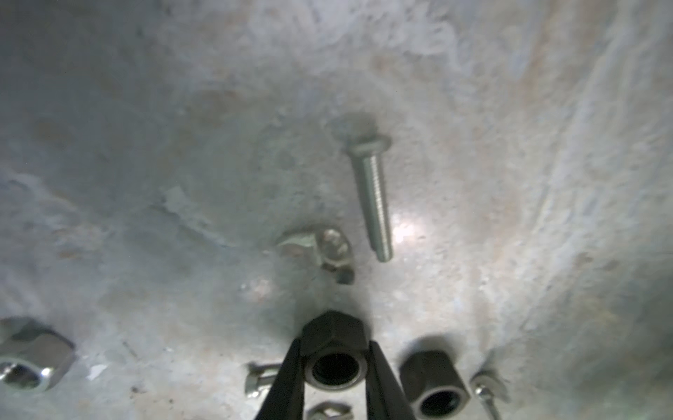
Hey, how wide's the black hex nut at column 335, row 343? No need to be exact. about 2 cm
